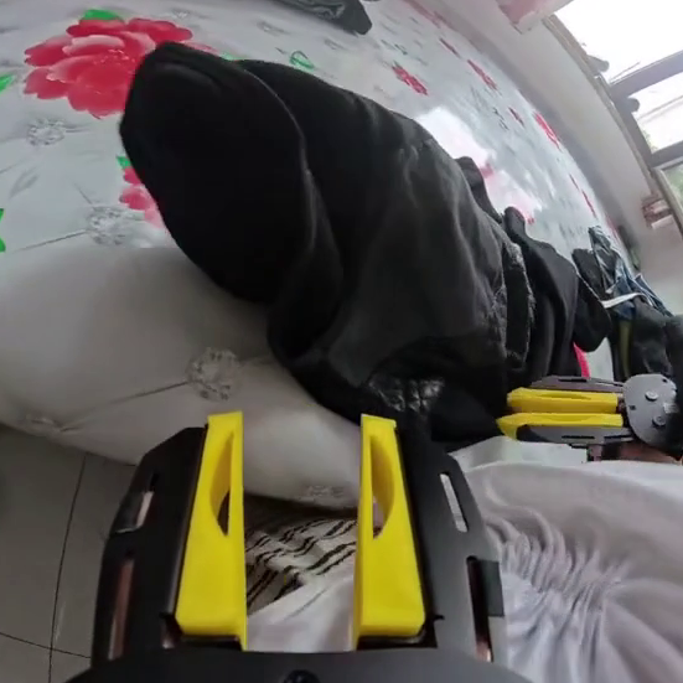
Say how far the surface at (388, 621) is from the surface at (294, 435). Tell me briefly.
187 mm or so.
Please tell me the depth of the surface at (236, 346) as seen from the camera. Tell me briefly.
Maybe 227 mm.
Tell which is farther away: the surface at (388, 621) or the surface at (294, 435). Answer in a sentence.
The surface at (294, 435), it's more distant.
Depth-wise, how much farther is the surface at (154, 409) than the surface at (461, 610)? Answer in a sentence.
I'd say 137 mm.
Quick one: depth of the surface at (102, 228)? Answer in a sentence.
It's 202 mm away.
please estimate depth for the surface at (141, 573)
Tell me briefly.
Depth: 54 mm.
